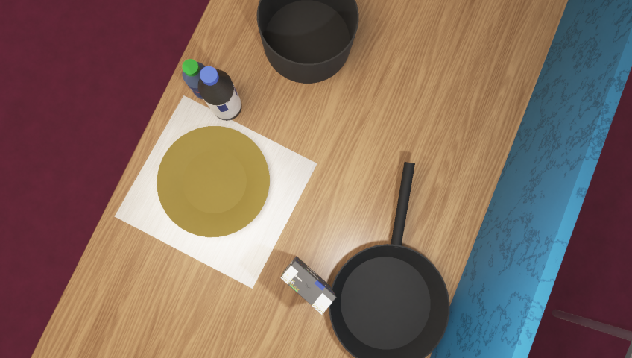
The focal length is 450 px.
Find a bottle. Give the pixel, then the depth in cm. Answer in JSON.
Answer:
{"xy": [219, 93], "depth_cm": 82.2}

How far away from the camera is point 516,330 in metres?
0.653

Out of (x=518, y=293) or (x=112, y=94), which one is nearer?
(x=518, y=293)

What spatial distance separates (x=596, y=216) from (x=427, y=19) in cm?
125.7

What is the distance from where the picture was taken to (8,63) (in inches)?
70.33

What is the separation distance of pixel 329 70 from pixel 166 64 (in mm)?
1097

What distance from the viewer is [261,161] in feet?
3.106

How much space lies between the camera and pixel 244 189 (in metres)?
0.950

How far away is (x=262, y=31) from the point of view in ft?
3.133

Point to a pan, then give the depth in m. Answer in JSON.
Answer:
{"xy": [390, 296], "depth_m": 0.932}

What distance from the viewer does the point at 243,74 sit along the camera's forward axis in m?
0.985

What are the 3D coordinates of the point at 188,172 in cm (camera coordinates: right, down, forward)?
(-26.9, -1.3, 95.0)

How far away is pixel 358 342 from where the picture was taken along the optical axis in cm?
91.3

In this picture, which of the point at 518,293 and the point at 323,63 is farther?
the point at 323,63

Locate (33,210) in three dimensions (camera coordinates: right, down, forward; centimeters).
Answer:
(-107.5, 12.0, 171.9)

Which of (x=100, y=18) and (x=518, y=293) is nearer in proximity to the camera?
(x=518, y=293)

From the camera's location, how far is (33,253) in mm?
1700

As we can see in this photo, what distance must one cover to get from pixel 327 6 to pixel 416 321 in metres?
0.705

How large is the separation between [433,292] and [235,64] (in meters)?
0.640

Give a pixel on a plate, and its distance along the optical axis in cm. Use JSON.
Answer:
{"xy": [213, 181], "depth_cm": 95.0}

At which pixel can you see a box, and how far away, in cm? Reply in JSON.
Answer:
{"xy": [308, 285], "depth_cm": 75.5}
